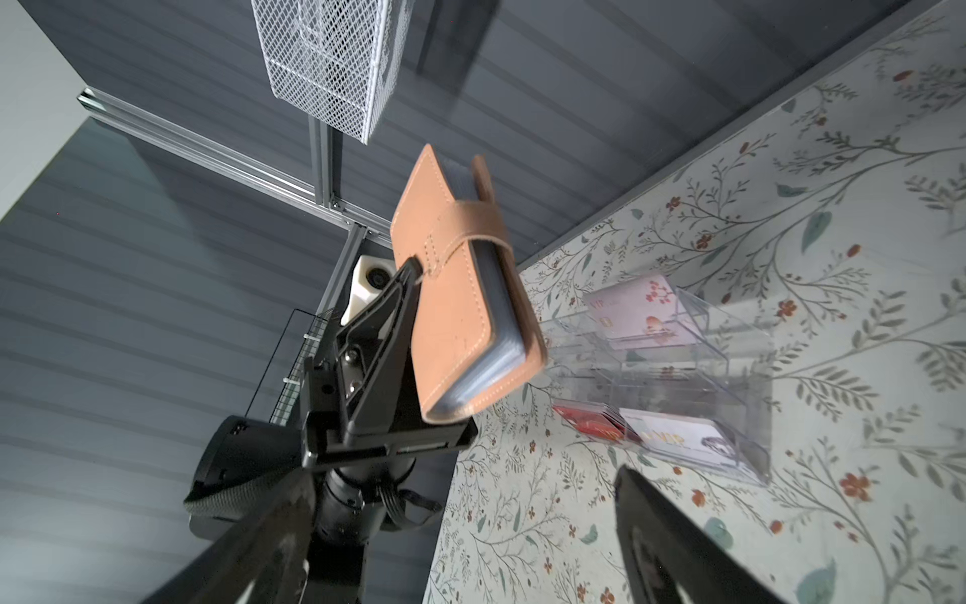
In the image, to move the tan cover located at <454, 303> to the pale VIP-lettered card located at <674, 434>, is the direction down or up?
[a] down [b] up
[a]
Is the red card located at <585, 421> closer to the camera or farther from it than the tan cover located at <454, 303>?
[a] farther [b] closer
[a]
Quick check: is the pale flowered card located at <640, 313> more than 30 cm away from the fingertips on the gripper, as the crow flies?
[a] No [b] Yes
[a]
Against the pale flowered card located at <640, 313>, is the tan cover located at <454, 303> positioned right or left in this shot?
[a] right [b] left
[b]
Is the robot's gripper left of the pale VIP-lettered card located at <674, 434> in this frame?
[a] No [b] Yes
[b]
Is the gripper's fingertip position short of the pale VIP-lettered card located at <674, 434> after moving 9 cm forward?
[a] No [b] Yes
[b]
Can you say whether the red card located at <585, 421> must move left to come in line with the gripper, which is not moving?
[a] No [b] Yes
[b]
